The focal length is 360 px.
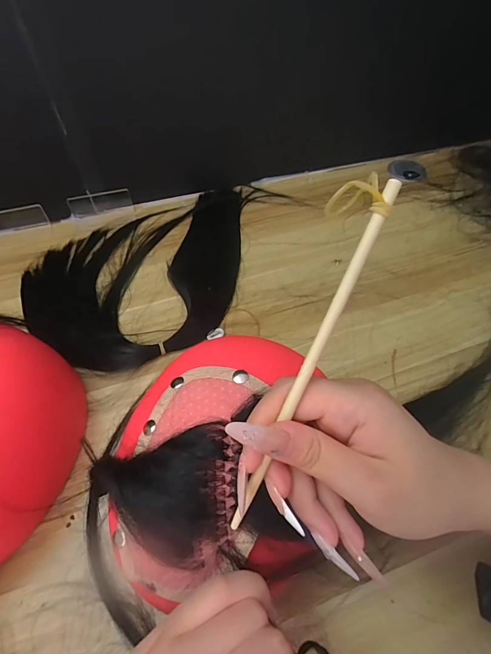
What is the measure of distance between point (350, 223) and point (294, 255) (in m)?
0.105

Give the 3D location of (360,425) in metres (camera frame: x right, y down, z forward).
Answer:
(0.053, 0.045, 0.163)

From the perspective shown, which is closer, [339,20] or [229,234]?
[229,234]

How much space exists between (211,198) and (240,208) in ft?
0.151

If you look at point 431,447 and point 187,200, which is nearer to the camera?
point 431,447

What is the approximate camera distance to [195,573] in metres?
0.185

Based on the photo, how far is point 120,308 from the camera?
0.406 metres

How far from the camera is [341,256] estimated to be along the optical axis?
0.452m

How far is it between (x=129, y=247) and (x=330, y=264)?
260 mm

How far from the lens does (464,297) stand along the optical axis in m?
0.423

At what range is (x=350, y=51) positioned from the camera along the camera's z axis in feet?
2.453

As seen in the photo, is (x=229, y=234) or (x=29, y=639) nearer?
(x=29, y=639)

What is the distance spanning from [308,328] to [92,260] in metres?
0.282

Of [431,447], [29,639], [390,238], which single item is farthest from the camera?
[390,238]

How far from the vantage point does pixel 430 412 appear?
13.17 inches

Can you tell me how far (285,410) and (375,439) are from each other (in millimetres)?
42

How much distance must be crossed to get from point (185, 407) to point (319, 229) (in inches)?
14.20

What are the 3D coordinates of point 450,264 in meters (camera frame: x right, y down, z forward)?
(0.260, -0.080, 0.451)

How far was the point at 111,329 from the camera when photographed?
38.8 cm

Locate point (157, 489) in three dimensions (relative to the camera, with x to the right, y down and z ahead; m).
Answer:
(-0.046, 0.085, 0.186)

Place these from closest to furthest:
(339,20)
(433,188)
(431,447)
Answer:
(431,447), (433,188), (339,20)

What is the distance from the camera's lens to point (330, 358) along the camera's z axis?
370 millimetres

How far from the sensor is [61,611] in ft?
0.825
